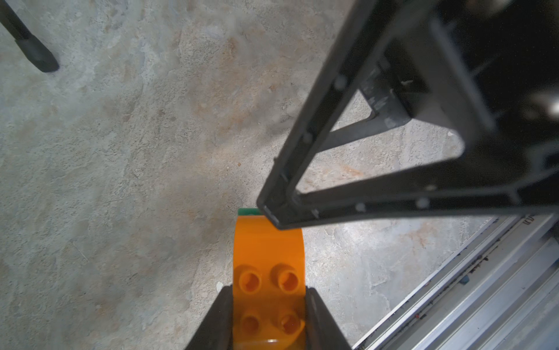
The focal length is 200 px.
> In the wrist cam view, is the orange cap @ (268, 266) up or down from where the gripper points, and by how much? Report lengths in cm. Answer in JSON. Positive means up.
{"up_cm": 2.7}
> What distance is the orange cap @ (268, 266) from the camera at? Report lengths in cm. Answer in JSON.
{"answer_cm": 7.6}
